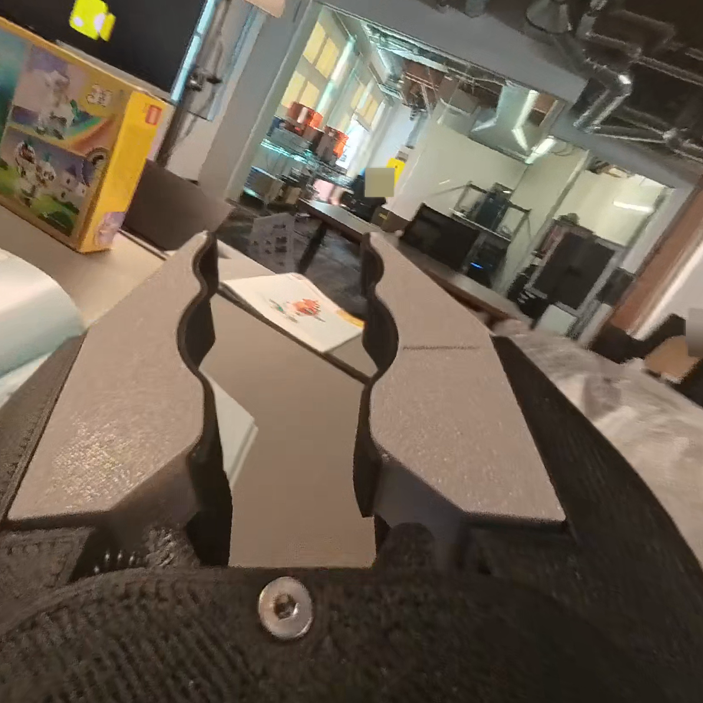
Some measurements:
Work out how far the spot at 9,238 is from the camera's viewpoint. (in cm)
31.9cm

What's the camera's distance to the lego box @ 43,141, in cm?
33.6cm

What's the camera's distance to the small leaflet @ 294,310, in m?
0.504m

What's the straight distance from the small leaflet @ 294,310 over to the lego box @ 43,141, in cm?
28.1cm

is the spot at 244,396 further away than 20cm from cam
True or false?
true

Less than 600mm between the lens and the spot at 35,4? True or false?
false

